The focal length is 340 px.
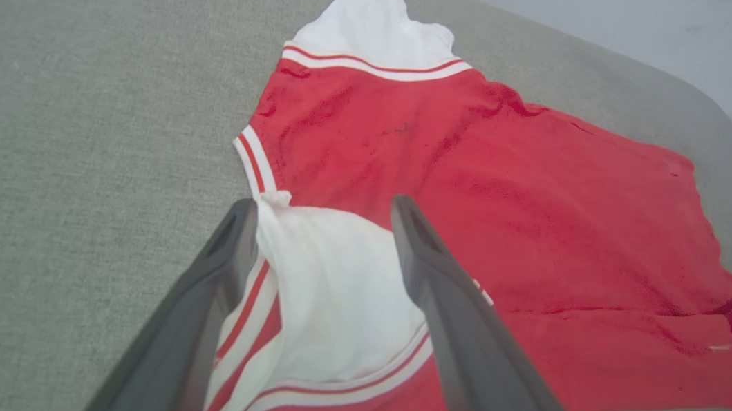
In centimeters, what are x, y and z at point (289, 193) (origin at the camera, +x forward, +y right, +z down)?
(20.1, -4.6, -0.8)

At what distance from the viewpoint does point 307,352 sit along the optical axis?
6.14 inches

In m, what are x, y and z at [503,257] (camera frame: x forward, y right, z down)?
(0.243, 0.094, 0.036)

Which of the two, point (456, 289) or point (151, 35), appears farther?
point (151, 35)

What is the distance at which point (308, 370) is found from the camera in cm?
15.9

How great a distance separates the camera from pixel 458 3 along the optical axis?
0.386 metres

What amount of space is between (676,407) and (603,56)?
396 mm

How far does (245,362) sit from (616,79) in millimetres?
499

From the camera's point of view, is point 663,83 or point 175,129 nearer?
point 175,129

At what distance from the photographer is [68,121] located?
0.584ft

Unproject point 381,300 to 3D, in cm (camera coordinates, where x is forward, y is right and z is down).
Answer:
(16.7, 0.7, 4.5)

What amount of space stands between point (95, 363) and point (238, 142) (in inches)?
5.27

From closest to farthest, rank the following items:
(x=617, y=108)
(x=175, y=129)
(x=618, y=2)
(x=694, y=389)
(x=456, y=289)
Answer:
(x=456, y=289), (x=175, y=129), (x=694, y=389), (x=617, y=108), (x=618, y=2)

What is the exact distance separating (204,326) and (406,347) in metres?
0.125

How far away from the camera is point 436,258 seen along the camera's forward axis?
0.081 metres

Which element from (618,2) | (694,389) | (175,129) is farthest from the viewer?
(618,2)

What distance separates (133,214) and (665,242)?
411 mm

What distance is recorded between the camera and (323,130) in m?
0.227

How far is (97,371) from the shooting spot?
0.147m

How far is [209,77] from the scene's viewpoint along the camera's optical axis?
221 millimetres

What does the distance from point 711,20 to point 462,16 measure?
638mm

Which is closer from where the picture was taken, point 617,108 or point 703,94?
point 617,108

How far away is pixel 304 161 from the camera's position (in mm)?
212
